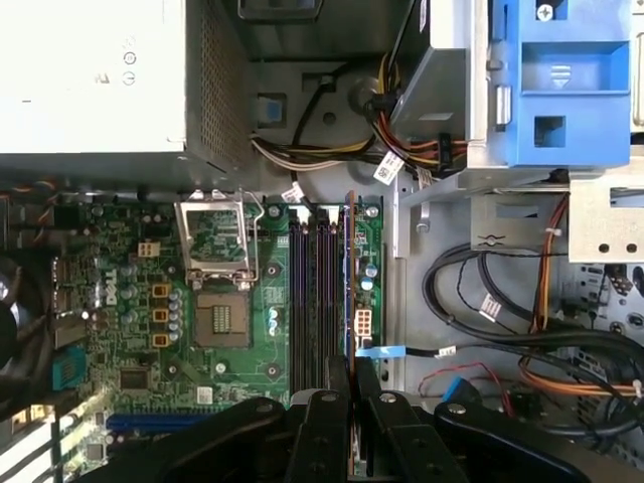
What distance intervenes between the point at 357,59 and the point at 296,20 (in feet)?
0.500

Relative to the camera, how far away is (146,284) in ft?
0.970

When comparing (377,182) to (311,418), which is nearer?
(311,418)

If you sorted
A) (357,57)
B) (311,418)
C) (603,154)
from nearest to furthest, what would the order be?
(311,418)
(603,154)
(357,57)

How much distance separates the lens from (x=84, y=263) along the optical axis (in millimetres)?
296

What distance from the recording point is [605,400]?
237 millimetres

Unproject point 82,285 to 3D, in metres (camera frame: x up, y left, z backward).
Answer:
(-0.030, 0.181, -0.297)

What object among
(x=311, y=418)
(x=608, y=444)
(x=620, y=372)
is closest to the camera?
(x=311, y=418)

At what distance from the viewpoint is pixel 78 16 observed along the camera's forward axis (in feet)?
0.488

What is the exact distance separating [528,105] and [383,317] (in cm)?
19.8

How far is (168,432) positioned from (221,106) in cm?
24.1

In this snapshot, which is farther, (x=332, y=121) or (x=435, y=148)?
(x=332, y=121)

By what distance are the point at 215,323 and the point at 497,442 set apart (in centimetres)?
23.6

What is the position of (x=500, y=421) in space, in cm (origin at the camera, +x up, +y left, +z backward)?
(-4.4, -4.5, -9.9)

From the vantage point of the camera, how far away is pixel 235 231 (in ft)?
0.960

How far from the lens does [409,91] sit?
7.76 inches

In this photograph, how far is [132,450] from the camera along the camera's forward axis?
0.985ft

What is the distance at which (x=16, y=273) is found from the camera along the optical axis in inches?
8.71

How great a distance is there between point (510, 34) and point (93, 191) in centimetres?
29.0

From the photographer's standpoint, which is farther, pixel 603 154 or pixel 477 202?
pixel 477 202

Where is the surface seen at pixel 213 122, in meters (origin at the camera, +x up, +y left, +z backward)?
(0.058, 0.052, -0.188)

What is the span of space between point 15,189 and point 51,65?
4.63 inches

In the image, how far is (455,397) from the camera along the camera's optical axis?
26.5cm
